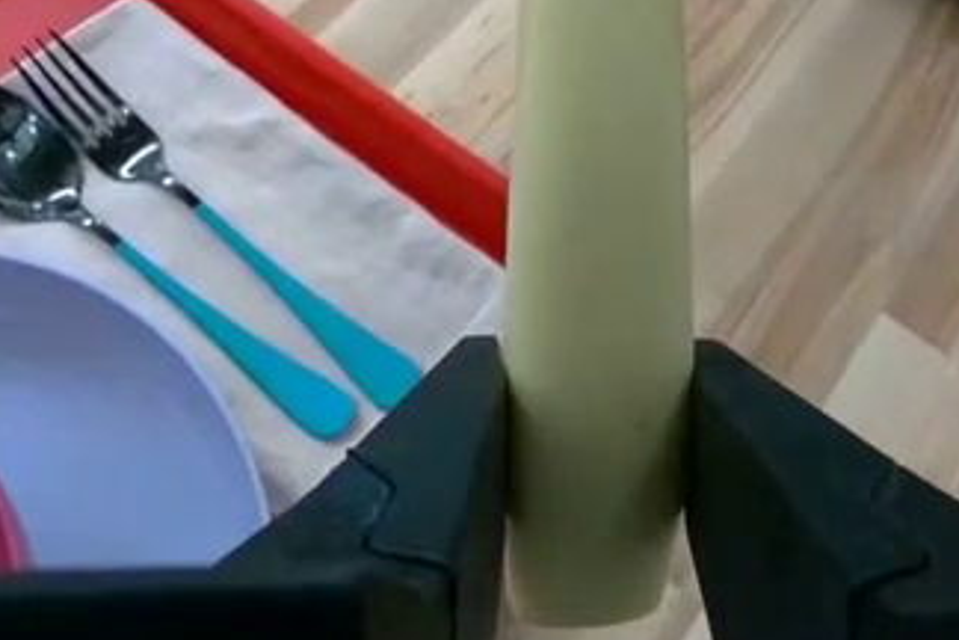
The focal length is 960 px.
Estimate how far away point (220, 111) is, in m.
0.40
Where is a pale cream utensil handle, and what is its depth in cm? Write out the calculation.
Position in the image: (596, 102)
Endpoints: (513, 155), (688, 155)
Size in the image = 688 - 513 = 175 px
Real size ~ 1.7 cm
Depth = focal length * real size / size in the image = 960 * 1.7 / 175 = 9.3 cm
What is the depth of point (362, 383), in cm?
35.2
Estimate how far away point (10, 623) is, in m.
0.03
